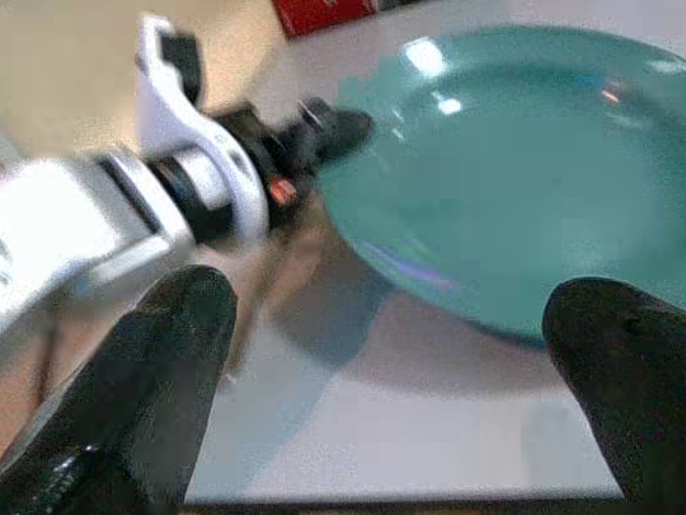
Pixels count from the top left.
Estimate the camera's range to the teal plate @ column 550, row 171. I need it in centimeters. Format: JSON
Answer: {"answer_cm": 27}
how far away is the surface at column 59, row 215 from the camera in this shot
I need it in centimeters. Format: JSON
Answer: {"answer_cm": 17}
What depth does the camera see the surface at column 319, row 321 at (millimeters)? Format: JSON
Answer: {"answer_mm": 271}
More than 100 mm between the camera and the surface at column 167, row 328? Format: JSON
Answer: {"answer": false}
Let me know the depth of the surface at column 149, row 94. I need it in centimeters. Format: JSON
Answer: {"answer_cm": 22}
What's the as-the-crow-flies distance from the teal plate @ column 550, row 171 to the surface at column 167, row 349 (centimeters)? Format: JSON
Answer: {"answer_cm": 24}
